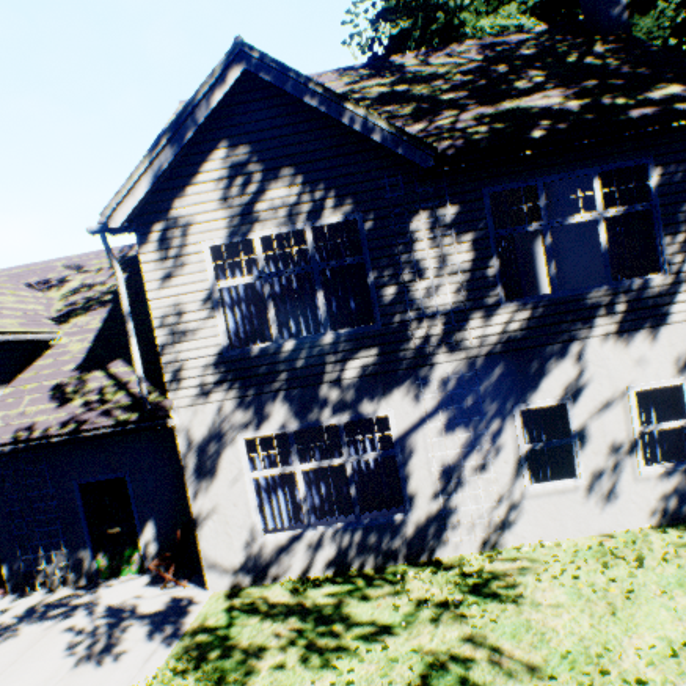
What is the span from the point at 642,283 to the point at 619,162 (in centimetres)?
208

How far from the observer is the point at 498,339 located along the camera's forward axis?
28.4 ft

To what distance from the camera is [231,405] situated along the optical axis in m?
9.25

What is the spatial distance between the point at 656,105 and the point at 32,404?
12523mm

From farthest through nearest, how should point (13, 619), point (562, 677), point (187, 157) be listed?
point (13, 619) → point (187, 157) → point (562, 677)

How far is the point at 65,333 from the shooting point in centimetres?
1188

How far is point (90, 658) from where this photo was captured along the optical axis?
7921 mm

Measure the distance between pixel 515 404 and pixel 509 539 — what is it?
8.09 ft

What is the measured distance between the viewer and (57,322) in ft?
40.4

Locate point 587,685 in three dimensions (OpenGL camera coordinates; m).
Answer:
(2.69, -3.75, -5.15)

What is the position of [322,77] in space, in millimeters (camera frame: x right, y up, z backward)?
(-486, 6961, -13664)

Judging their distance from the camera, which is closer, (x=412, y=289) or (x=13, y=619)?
(x=412, y=289)

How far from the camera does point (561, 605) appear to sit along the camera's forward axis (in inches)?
266

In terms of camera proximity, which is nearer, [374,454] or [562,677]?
[562,677]

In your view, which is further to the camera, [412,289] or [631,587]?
[412,289]

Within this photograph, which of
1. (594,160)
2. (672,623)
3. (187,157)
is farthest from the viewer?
(187,157)

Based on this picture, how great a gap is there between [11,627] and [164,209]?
27.1ft

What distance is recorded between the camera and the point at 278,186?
9.04 metres

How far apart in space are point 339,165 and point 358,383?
3820 millimetres

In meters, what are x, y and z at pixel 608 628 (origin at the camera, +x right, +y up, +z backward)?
(3.41, -3.67, -6.05)

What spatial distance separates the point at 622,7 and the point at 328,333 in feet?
34.5

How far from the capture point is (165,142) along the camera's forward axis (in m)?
8.62

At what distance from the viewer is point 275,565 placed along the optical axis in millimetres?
9242
